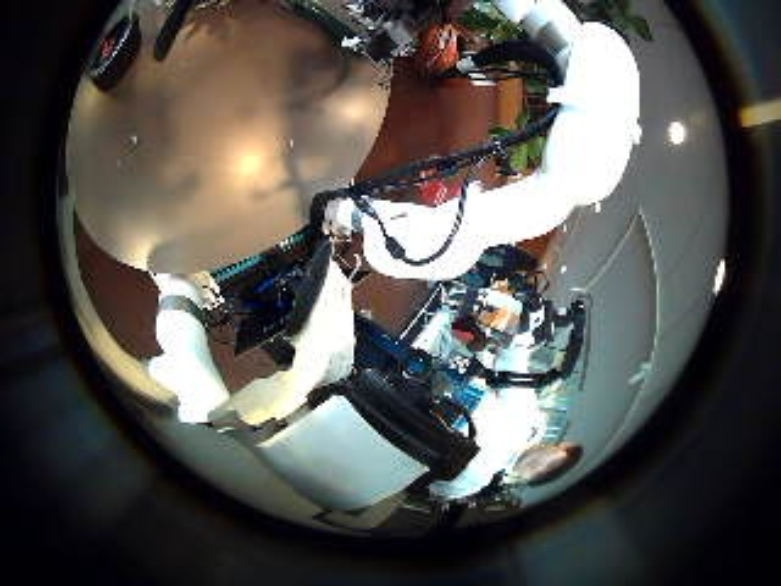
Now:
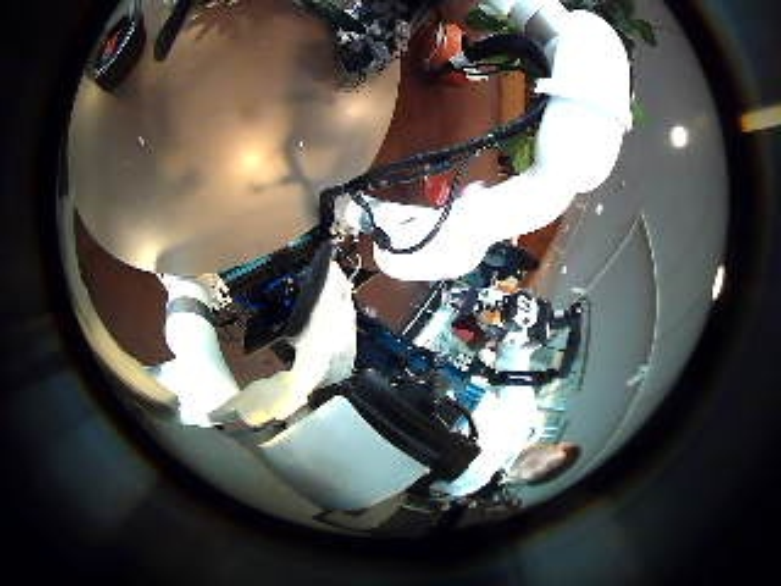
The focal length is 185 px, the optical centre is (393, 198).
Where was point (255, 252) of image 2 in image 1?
[247, 252]
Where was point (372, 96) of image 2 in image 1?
[369, 97]
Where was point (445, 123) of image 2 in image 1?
[443, 124]
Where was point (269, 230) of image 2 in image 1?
[260, 229]
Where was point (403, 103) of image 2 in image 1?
[402, 105]
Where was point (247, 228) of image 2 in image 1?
[238, 226]
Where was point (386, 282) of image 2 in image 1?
[382, 283]
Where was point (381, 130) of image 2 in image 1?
[376, 129]
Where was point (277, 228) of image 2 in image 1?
[268, 227]
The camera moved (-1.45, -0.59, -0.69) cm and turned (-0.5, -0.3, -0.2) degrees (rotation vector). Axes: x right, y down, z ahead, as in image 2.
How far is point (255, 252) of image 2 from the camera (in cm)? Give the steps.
Same point in image 1: (247, 252)
Lens distortion: too large to triangulate
Depth ≈ 29.8 cm
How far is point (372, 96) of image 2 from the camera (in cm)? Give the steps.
Same point in image 1: (369, 97)
Lens distortion: too large to triangulate
Depth ≈ 44.4 cm
